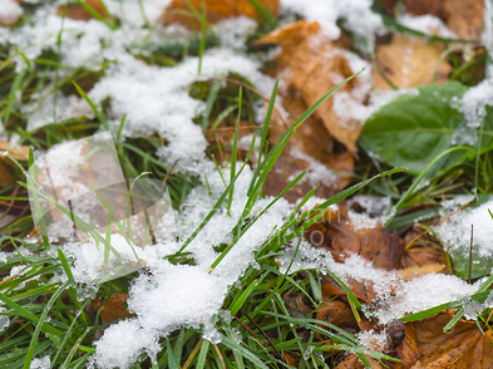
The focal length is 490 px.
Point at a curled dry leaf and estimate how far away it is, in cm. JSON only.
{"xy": [316, 74], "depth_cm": 27.5}
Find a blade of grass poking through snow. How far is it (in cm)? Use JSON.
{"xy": [235, 151], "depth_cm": 21.2}
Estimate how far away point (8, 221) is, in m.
0.248
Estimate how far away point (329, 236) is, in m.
0.229
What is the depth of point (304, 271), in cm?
22.0
